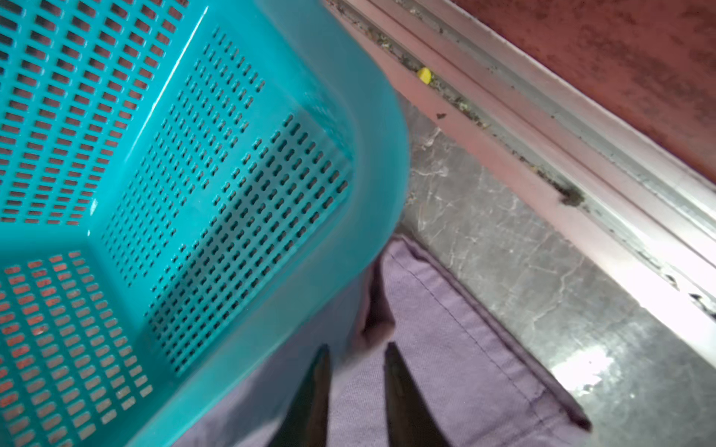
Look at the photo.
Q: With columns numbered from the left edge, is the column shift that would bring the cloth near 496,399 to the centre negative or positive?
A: negative
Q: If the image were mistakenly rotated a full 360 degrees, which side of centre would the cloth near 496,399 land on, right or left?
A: right
